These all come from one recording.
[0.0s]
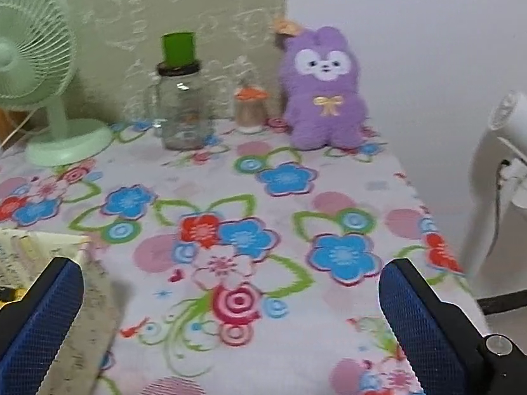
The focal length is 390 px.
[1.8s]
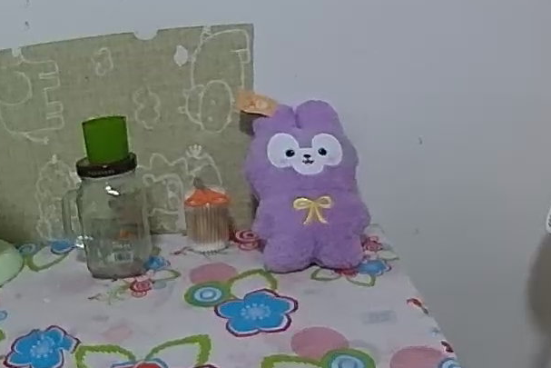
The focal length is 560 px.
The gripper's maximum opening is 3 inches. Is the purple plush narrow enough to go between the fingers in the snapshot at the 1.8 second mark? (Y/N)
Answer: N.
